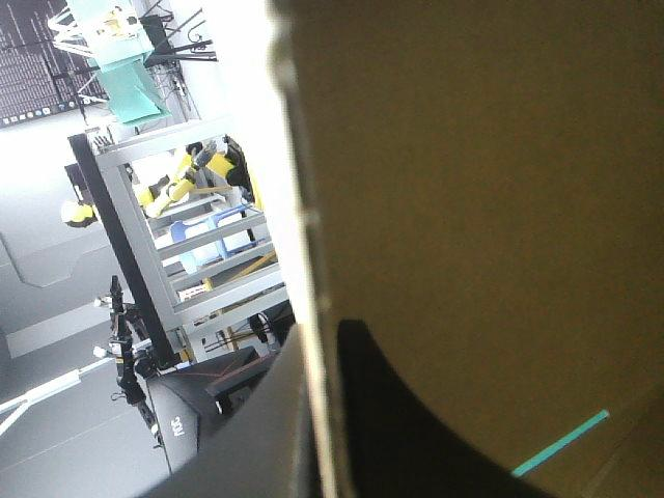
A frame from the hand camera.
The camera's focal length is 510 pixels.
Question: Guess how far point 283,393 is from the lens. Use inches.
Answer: 3.3 inches

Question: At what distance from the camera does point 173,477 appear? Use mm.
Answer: 62 millimetres

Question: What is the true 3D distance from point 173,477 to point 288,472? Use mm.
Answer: 14 millimetres

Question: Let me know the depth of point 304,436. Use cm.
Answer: 7.3 centimetres

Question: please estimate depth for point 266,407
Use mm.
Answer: 80 millimetres

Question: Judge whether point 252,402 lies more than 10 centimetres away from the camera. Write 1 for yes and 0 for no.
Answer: 0

